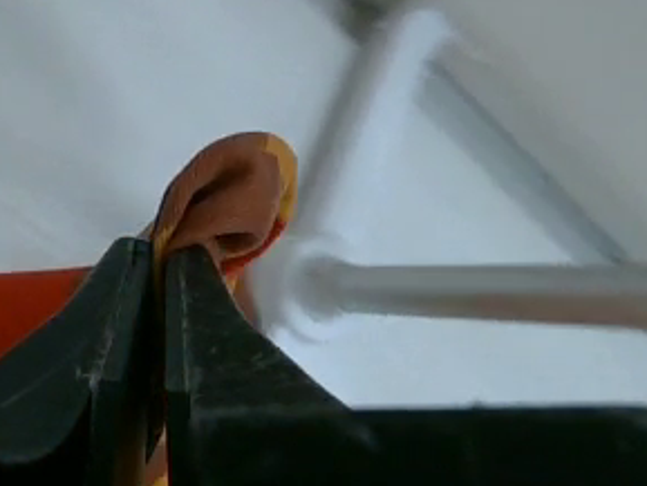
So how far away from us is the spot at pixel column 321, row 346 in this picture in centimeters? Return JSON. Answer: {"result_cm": 49.0}
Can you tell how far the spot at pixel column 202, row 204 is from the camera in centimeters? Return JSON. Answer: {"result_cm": 13.9}
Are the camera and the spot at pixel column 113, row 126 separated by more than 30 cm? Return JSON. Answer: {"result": true}
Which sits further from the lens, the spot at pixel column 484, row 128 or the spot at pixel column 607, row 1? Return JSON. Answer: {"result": "spot at pixel column 484, row 128"}
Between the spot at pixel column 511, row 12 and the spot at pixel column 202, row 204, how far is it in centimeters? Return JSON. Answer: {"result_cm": 40.1}
